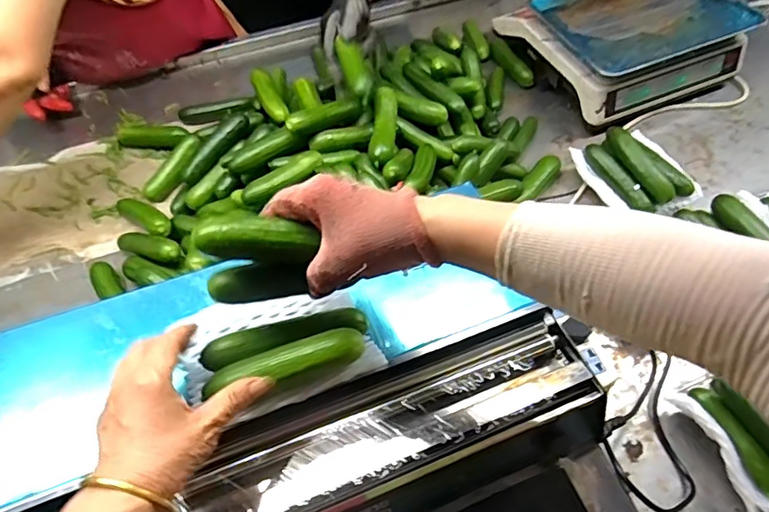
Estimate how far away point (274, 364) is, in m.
0.41
